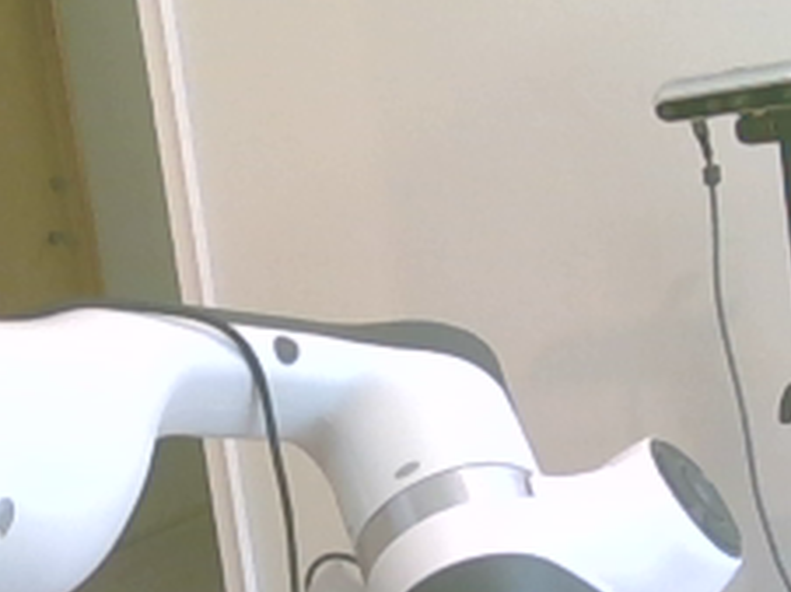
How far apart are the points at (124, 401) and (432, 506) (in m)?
0.16
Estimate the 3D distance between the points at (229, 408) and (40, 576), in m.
0.17
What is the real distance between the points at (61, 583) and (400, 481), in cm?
18.6
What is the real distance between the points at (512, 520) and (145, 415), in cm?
17.7
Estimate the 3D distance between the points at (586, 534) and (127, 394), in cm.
21.9
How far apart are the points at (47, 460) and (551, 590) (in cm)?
23.5
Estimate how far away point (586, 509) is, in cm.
60.7
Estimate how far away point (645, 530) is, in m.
0.61
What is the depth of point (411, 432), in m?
0.62
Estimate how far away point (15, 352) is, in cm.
46.9
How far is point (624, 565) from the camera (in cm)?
61.0
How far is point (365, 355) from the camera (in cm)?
64.0
